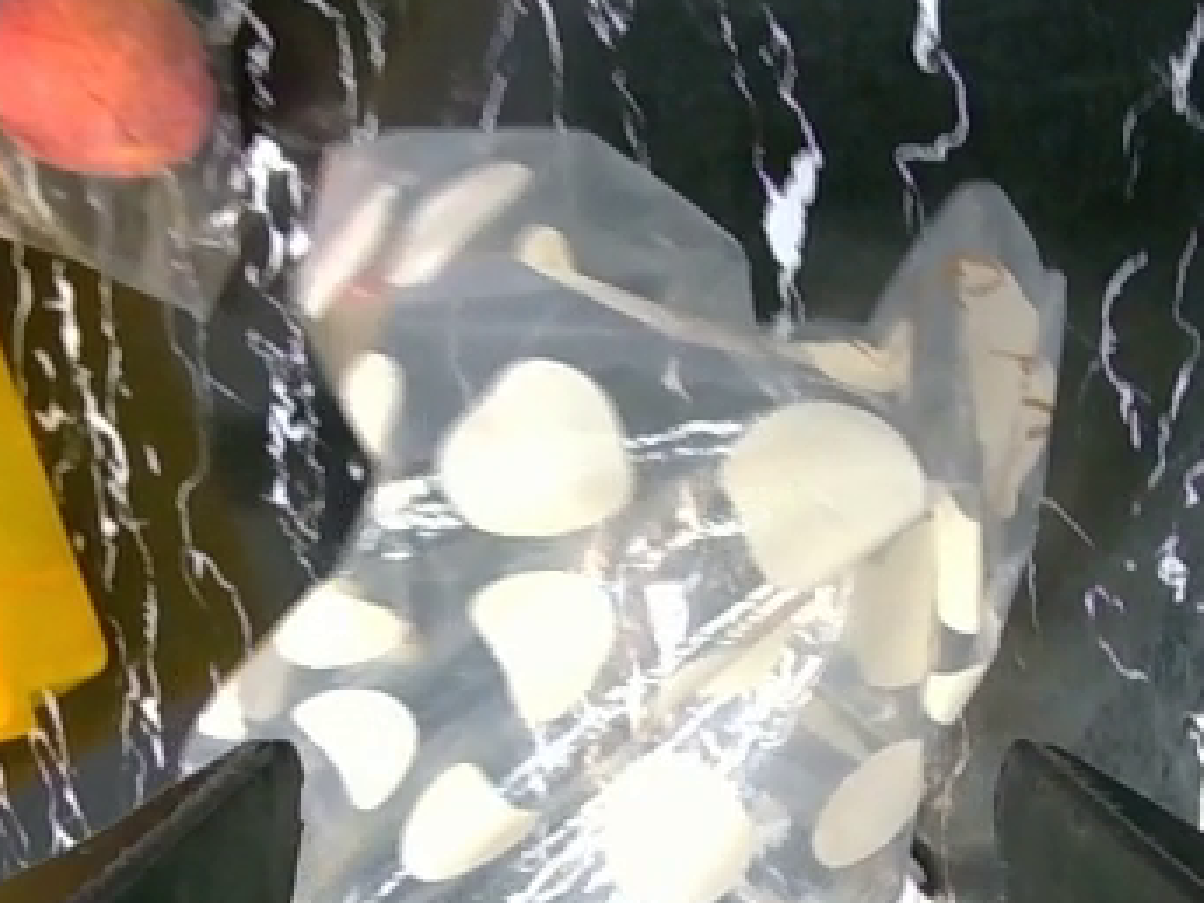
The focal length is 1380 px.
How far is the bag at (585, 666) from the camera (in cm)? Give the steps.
Actual size ≈ 11.2 cm
Edge pixels: (300, 603), (935, 745)
Apparent size = √((935 − 300)² + (745 − 603)²) = 651 px
Depth = focal length × actual size / apparent size = 1380 × 11.2 / 651 = 23.7 cm
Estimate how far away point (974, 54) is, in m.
0.306
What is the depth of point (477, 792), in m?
0.235
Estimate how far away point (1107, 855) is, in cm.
11.2
